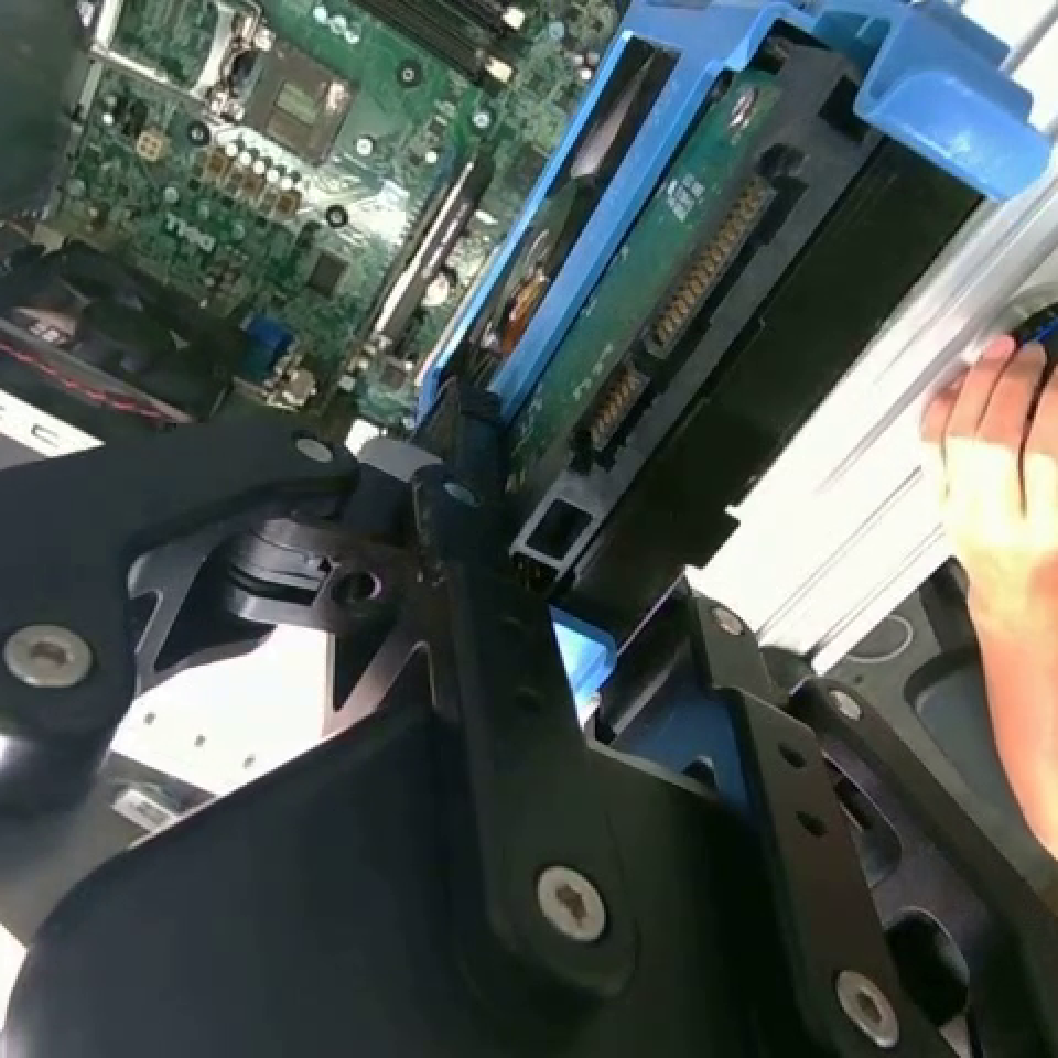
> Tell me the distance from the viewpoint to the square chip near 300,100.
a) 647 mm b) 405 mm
b) 405 mm
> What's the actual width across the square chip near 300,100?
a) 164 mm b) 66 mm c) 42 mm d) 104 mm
c) 42 mm
